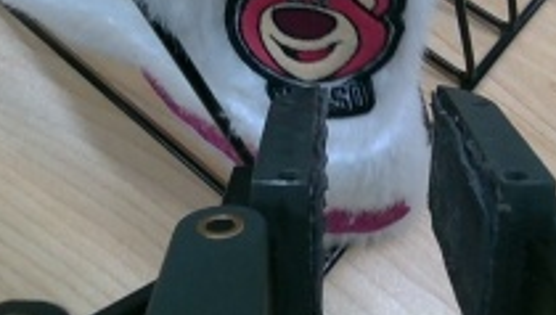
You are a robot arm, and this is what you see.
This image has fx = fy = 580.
Q: the surface at (176, 27) or the surface at (398, 279) nearer to camera
A: the surface at (176, 27)
Q: the depth at the surface at (62, 162), in centimetres? No need to be exact. Say it as you would aloud.
A: twenty-one centimetres
Q: what depth is the surface at (361, 86) at
Measure in centimetres. No need to be exact. Say it as you would aloud.
A: thirteen centimetres
Q: I'm trying to tell which is farther from the camera, the surface at (149, 205) or the surface at (236, 144).
A: the surface at (149, 205)
Q: Distance of the surface at (236, 3) from the lens, in centimetres? No need to be exact. Say it as you would aloud.
A: twelve centimetres
